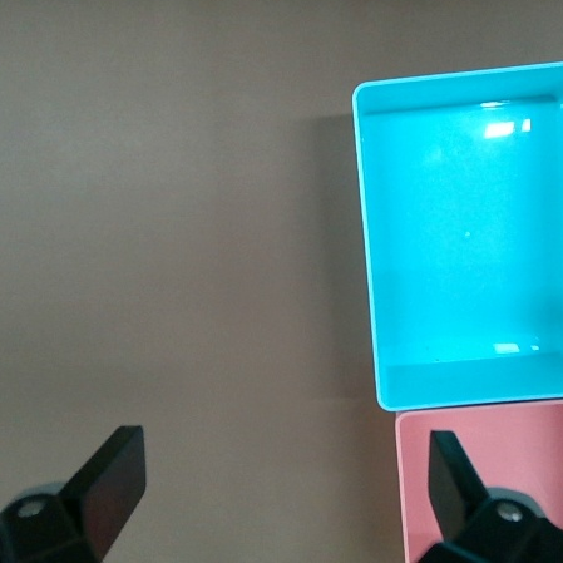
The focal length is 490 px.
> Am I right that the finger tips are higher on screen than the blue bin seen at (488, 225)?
No.
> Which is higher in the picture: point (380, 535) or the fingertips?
The fingertips are higher in the picture.
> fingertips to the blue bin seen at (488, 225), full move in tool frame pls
The TCP reaches the blue bin seen at (488, 225) after a tool-frame translation of 8.0 in right, 2.3 in up and 15.5 in forward.
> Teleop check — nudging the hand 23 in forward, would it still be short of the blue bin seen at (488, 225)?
no
